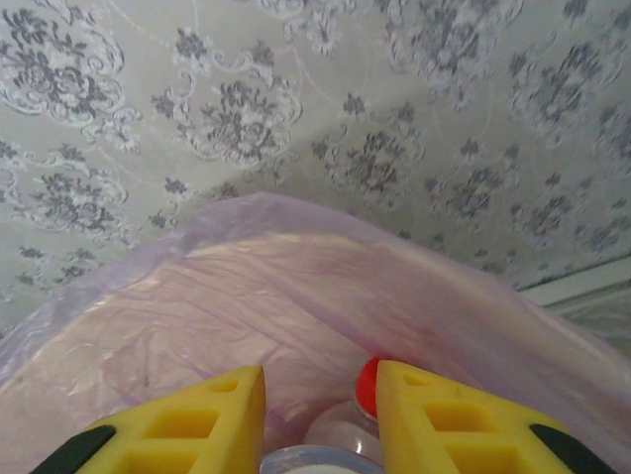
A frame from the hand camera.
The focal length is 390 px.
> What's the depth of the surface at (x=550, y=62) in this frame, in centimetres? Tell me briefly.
The depth of the surface at (x=550, y=62) is 20.7 centimeters.
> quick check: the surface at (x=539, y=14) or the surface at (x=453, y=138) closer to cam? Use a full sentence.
Measured from the camera, the closer of the surface at (x=539, y=14) and the surface at (x=453, y=138) is the surface at (x=539, y=14).
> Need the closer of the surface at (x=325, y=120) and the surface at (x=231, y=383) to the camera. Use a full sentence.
Comparing the surface at (x=325, y=120) with the surface at (x=231, y=383), the nearer to the camera is the surface at (x=231, y=383).
